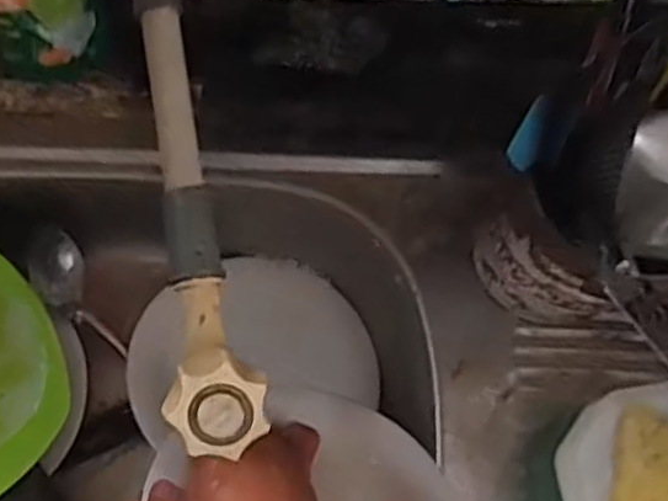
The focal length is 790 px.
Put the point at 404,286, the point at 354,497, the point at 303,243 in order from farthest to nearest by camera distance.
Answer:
the point at 303,243, the point at 404,286, the point at 354,497

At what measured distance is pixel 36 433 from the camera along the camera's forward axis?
1.748 ft

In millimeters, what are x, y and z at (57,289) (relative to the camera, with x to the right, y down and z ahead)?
(-218, 31, 593)

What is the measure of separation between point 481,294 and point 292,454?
0.18 meters

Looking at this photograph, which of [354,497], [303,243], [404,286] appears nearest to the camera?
[354,497]

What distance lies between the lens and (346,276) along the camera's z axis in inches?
25.89

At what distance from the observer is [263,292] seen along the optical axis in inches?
26.14

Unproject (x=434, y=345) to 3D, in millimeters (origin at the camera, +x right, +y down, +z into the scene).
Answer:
(66, 67, 559)

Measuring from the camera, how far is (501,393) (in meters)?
0.56

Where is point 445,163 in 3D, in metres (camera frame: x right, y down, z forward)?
(0.079, -0.063, 0.617)

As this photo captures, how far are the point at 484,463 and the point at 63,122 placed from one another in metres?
0.39

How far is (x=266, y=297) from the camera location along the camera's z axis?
66.4 cm

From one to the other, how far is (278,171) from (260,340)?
15.9 cm

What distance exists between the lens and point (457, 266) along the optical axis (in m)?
0.59

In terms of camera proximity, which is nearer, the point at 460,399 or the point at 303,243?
the point at 460,399

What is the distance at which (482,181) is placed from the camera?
2.041 feet

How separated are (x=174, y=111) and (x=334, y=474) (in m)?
0.26

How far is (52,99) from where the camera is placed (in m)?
0.58

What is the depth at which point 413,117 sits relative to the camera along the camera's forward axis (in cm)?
60.8

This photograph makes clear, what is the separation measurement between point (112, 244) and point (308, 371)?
0.659 feet

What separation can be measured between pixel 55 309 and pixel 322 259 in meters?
0.22

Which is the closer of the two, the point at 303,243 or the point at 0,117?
the point at 0,117
